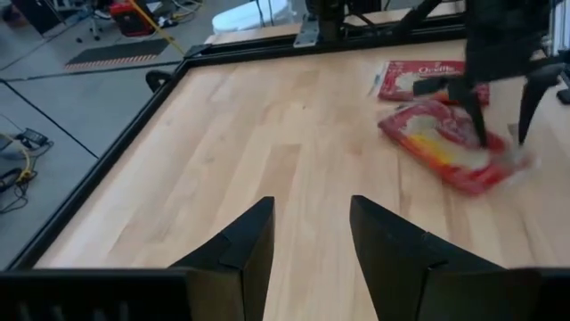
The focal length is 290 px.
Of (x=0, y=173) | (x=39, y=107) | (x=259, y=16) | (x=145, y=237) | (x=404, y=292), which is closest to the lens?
(x=404, y=292)

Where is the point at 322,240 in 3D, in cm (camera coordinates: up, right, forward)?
(-9.0, 4.2, 33.9)

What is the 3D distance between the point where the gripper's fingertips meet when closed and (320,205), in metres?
0.268

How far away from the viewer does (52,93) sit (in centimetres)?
324.4

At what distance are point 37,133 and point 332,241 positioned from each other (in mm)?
3186

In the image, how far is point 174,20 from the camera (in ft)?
13.165

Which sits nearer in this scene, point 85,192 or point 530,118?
point 530,118

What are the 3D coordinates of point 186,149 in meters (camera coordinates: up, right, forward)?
(0.025, -0.181, 0.519)

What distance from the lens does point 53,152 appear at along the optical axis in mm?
2360

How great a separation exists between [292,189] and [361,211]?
12.10 inches

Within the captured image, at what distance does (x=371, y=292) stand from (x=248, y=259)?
1.81 inches

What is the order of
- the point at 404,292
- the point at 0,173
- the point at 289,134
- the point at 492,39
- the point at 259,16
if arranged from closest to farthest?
the point at 404,292, the point at 492,39, the point at 289,134, the point at 259,16, the point at 0,173

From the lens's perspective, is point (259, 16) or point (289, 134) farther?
point (259, 16)

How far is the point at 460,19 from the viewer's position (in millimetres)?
586

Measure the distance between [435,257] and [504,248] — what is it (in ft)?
0.984

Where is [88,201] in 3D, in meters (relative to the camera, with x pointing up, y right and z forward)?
(-0.064, -0.336, 0.483)

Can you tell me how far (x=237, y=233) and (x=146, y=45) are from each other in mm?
4216

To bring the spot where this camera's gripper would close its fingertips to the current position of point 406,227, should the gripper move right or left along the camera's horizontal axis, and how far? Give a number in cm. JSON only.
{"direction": "right", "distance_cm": 2.3}

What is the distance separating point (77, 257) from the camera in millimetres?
406

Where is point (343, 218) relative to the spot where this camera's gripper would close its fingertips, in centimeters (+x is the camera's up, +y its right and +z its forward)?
(-4.8, 5.9, 24.3)

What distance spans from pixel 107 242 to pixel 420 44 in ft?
2.169

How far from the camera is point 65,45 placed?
4.475 meters

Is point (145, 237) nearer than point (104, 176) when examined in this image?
Yes

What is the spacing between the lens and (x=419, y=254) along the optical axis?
6.4 centimetres

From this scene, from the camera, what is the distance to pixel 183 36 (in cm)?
355.2

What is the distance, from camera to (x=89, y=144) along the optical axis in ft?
7.546

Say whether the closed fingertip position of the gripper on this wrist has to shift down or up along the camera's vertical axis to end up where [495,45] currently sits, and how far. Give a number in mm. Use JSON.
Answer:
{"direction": "up", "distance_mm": 141}
